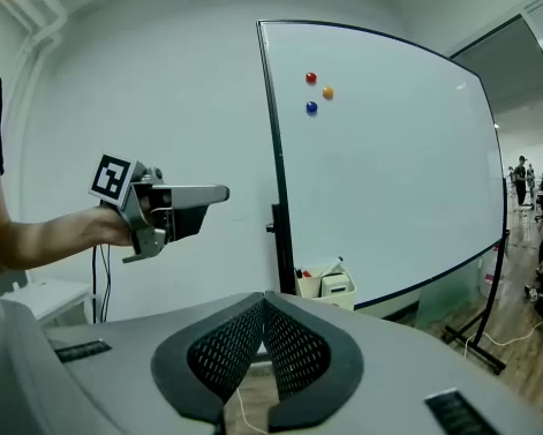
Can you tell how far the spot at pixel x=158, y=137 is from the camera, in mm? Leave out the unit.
859

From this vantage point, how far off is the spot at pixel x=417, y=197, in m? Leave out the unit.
0.417

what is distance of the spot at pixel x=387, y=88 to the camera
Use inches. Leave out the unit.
14.7

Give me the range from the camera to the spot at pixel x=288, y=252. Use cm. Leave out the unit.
40.4

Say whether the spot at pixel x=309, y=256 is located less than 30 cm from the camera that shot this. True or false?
False.

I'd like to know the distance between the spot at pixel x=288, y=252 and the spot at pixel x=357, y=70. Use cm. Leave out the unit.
52.7

